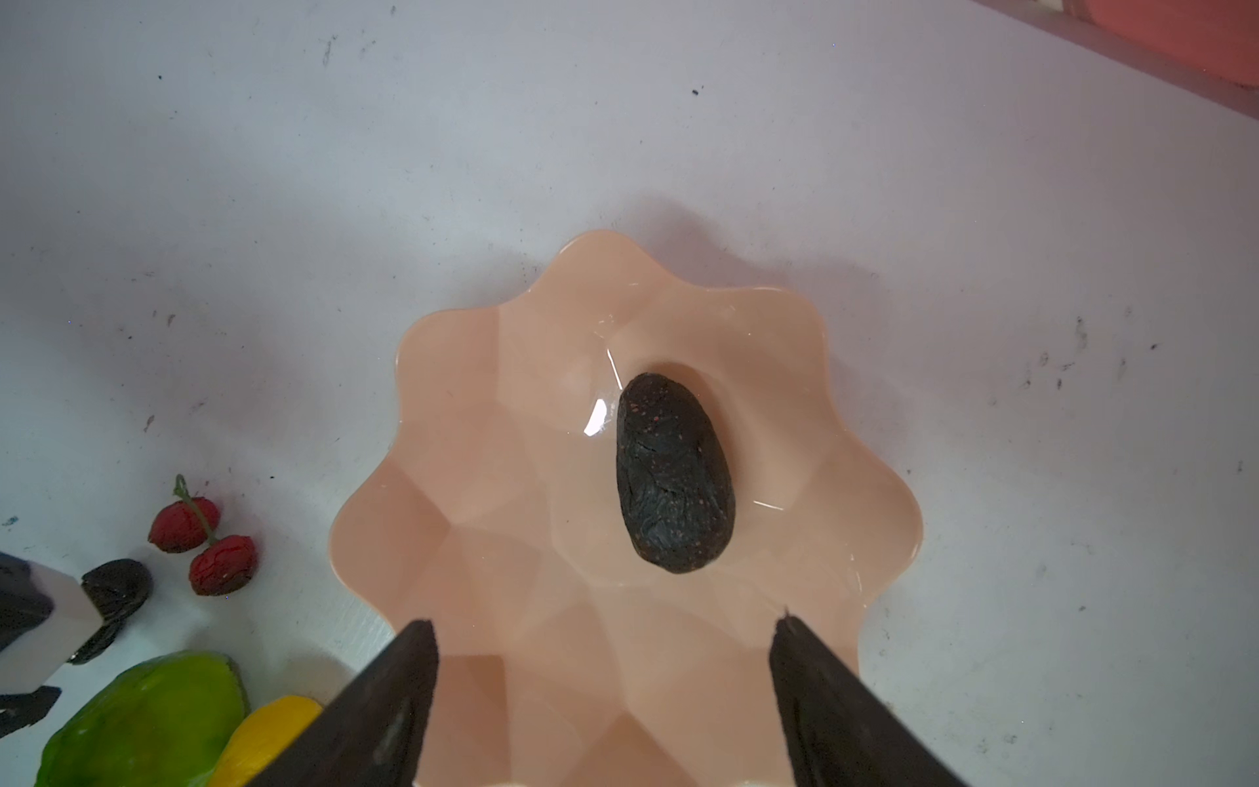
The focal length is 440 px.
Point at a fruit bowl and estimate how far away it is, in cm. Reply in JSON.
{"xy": [605, 673], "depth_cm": 22.9}
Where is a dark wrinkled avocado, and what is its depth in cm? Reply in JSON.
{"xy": [675, 487], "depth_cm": 19.7}
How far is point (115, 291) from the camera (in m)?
0.296
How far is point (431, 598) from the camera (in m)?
0.224
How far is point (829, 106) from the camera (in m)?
0.273
